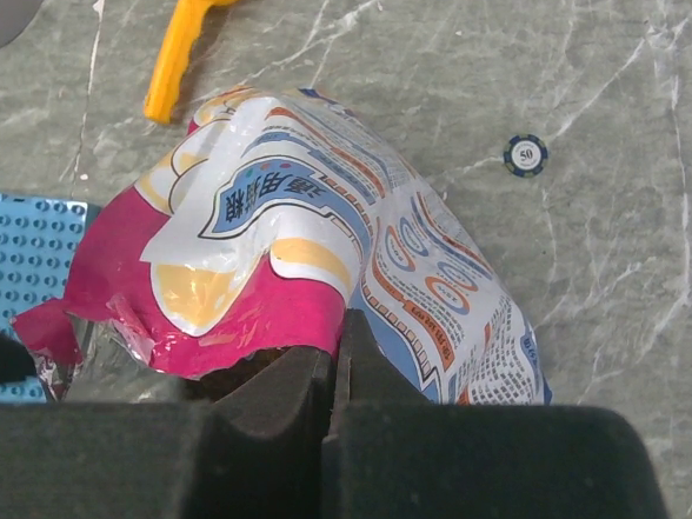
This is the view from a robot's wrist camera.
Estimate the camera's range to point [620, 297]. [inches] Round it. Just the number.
18

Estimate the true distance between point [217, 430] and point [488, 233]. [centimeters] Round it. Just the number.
45

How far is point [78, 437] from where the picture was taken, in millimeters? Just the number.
33

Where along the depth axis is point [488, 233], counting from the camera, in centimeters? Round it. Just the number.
46

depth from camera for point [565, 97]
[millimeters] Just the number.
463

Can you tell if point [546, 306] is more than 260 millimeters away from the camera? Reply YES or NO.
YES.

